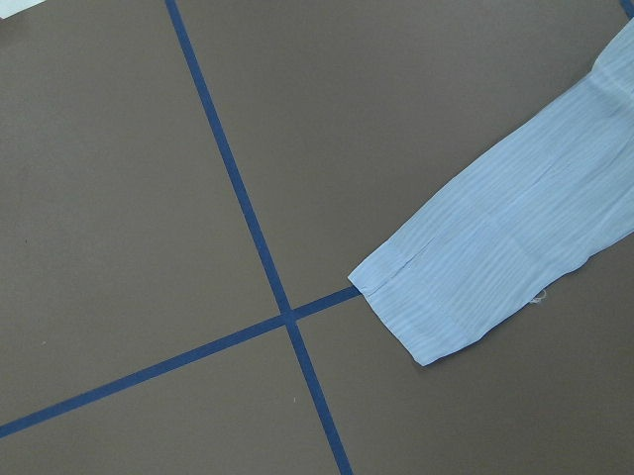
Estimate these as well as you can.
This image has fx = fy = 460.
What depth would a depth sensor at the camera report for the point at column 475, row 155, in cm? Leave out the unit. 41.6
What depth would a depth sensor at the camera report for the point at column 381, row 244, in cm? Leave out the unit. 40.8
What depth would a depth sensor at the camera report for the point at column 559, row 405, in cm? Leave out the unit. 37.8
